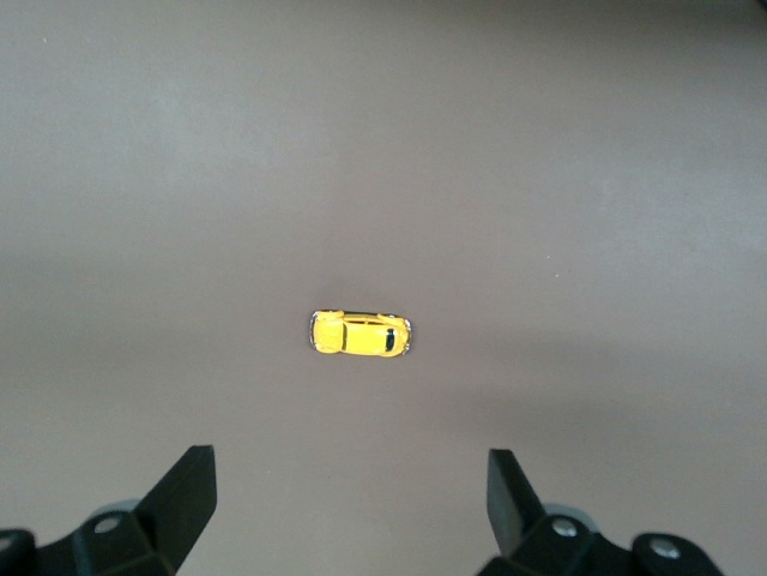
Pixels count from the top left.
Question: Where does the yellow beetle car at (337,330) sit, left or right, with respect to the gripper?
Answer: Left

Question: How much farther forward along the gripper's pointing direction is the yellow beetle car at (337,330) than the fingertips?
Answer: 0.33 m

